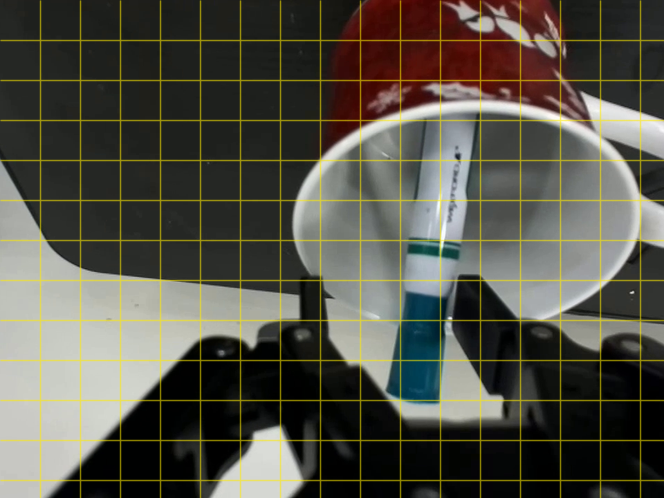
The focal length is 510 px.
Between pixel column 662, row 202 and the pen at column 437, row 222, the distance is 5.7 inches.
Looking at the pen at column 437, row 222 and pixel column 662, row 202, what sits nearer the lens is the pen at column 437, row 222.
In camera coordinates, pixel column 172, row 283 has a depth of 17.6 inches.
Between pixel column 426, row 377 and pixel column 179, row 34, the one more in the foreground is pixel column 426, row 377.
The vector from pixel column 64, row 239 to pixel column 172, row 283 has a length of 6.1 inches.
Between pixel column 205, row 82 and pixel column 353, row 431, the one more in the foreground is pixel column 353, row 431.
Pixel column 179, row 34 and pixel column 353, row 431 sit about 7.0 inches from each other.
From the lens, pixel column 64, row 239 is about 11.7 inches away.
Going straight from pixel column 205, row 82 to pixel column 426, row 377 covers 6.0 inches.
